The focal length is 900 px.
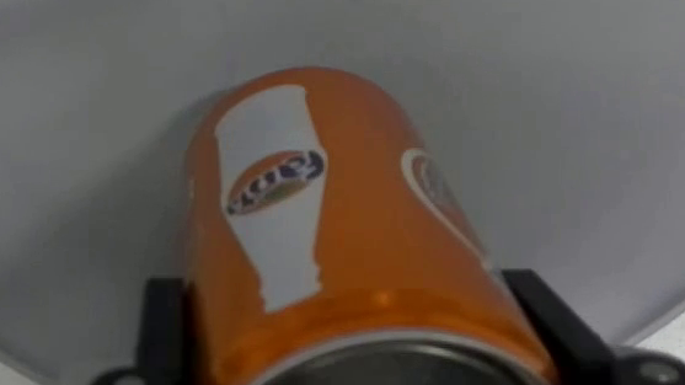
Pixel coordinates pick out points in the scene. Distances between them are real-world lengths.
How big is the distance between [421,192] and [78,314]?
0.11 m

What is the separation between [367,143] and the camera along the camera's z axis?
17.9 centimetres

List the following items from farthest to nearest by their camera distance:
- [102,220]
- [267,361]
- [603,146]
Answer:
1. [603,146]
2. [102,220]
3. [267,361]

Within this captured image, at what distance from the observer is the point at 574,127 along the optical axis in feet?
0.80

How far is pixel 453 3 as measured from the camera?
0.22m

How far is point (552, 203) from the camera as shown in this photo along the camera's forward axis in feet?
0.83

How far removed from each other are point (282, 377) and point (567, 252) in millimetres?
147

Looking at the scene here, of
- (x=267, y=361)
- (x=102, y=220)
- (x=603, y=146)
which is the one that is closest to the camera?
(x=267, y=361)

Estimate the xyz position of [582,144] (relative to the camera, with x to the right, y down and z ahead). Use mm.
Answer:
(60, -12, 247)

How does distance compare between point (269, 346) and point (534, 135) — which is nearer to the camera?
point (269, 346)

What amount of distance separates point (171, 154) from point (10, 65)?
0.149ft

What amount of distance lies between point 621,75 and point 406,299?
0.429 feet

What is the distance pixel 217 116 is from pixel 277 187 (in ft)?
0.15

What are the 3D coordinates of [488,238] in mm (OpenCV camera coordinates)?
(38, 13, 254)

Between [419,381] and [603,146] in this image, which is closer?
[419,381]

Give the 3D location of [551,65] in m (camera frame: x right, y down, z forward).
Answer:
(0.050, -0.031, 0.236)

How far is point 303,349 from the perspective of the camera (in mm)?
129

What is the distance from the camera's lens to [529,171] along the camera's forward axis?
24.7 cm

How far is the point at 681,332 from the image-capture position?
0.29m

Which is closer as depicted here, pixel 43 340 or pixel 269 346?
pixel 269 346

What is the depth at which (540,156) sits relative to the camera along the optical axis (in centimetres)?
24.6

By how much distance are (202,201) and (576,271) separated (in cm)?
12.4

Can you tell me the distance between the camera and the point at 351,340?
0.13m
